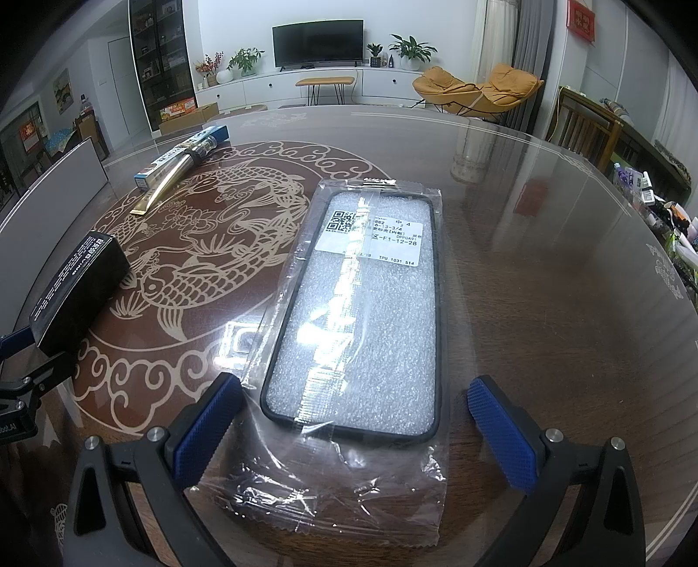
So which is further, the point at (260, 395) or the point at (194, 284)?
point at (194, 284)
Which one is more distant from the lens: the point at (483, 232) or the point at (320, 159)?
point at (320, 159)
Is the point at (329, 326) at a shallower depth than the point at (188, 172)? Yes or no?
Yes
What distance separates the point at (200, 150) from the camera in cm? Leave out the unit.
24.4
